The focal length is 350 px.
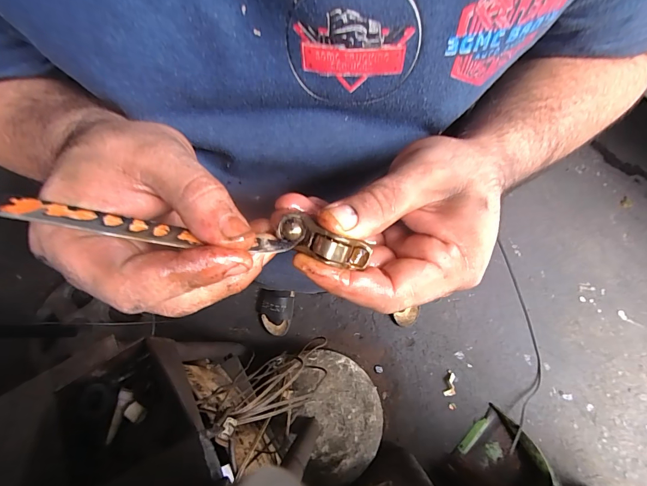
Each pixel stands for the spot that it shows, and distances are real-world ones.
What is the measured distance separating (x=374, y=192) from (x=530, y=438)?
53.99 inches

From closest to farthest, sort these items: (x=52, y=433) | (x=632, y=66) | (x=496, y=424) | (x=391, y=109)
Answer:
(x=391, y=109)
(x=632, y=66)
(x=52, y=433)
(x=496, y=424)

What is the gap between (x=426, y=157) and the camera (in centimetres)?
16.6

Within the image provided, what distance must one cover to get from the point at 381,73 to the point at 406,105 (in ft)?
0.101

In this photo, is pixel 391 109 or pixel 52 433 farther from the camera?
pixel 52 433

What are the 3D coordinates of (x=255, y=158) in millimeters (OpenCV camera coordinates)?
(-48, -60, 247)

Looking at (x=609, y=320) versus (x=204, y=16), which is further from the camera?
(x=609, y=320)

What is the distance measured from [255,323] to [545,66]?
4.137ft

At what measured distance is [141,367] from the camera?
337 millimetres

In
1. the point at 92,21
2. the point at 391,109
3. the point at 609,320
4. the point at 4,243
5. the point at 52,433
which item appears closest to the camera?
the point at 92,21

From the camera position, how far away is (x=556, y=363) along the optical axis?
131.6 centimetres

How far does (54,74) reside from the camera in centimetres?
26.0

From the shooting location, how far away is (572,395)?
128.7 centimetres

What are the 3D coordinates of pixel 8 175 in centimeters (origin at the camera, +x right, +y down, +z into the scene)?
(-174.1, -37.3, 191.5)

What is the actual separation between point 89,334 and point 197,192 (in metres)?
1.419

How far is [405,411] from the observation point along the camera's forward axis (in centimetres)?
124.0

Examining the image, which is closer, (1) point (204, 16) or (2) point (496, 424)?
(1) point (204, 16)

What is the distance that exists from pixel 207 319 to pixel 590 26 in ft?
4.525

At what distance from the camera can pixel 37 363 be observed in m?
1.393

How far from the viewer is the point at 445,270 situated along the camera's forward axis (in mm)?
157

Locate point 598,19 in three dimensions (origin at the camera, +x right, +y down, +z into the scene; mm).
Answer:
(178, -144, 226)

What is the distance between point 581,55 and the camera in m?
0.256

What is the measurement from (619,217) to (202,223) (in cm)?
188.9
